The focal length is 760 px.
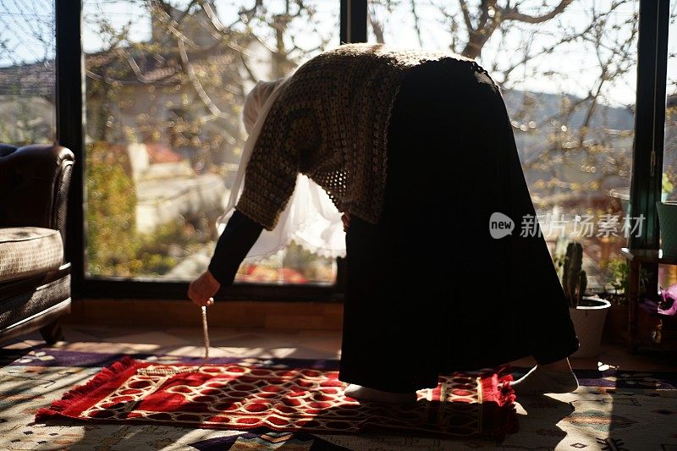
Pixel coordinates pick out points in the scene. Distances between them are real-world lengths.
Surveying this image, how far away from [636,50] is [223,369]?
7.24 feet

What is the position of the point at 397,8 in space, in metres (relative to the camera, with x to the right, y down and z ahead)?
(0.26, -0.97, 3.44)

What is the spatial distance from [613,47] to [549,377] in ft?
5.53

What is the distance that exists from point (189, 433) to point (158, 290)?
5.33 feet

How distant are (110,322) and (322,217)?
146 centimetres

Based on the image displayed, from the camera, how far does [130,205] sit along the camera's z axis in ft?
11.8

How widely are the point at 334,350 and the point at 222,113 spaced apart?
4.05 feet

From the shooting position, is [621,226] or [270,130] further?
[621,226]

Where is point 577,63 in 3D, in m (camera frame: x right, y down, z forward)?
(1.05, -0.71, 3.37)

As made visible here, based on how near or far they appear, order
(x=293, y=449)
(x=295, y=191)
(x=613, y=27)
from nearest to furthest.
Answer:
(x=293, y=449), (x=295, y=191), (x=613, y=27)

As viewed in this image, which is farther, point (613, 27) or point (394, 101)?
point (613, 27)

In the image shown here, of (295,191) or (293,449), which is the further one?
(295,191)

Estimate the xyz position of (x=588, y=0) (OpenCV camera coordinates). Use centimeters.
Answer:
(110, -99, 335)

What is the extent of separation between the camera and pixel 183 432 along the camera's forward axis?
2.05 m

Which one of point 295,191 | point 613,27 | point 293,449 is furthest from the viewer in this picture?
point 613,27

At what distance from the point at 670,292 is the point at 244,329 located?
1.80 meters

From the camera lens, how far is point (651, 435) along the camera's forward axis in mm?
2055

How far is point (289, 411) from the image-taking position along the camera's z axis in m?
2.24

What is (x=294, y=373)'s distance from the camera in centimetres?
268

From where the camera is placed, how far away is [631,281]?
303 centimetres

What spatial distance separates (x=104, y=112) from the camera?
3.59 meters

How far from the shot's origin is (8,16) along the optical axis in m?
3.54

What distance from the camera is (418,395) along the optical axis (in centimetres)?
241
